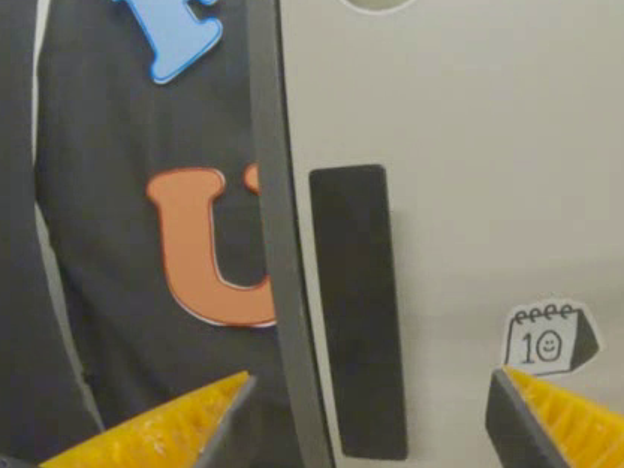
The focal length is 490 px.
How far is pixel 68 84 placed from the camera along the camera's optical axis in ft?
3.07

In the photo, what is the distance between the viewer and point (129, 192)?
920 millimetres

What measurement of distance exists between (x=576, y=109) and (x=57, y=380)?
1.06m

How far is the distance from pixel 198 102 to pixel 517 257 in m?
0.78

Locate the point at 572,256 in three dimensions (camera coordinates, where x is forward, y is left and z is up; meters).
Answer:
(0.176, -0.103, -0.012)

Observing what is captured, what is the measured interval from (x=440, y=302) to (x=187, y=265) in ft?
2.48

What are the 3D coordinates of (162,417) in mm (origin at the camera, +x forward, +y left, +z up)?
(116, 40, -55)

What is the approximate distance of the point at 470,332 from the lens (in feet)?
0.64

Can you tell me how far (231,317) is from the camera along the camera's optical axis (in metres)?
0.88

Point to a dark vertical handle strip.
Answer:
(358,311)

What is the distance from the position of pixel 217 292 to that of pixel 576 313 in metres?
0.77

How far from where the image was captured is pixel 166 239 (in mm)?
906

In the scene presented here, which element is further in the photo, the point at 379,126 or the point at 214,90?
the point at 214,90

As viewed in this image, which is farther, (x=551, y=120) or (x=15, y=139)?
(x=15, y=139)

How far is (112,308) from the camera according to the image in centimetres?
96.4

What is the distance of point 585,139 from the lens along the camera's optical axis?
168 mm

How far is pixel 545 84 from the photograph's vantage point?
0.17m

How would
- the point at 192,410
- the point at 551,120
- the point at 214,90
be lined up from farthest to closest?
the point at 214,90 → the point at 551,120 → the point at 192,410
